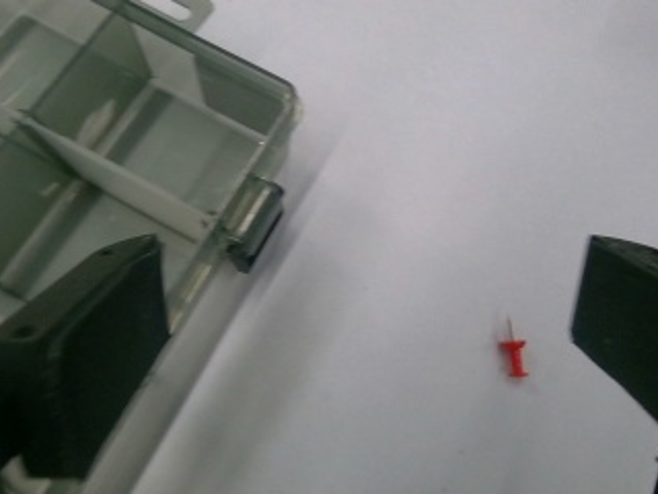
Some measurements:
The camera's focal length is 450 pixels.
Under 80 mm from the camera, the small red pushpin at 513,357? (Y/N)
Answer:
N
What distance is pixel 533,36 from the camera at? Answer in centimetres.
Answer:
Roughly 20.7 cm from the viewpoint.
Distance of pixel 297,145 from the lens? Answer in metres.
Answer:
It's 0.180 m away.
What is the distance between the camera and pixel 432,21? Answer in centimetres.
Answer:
It's 20.3 cm away.
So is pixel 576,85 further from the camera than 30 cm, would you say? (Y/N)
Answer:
N
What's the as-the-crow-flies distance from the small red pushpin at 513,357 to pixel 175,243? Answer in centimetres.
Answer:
Straight line: 12.9 cm.
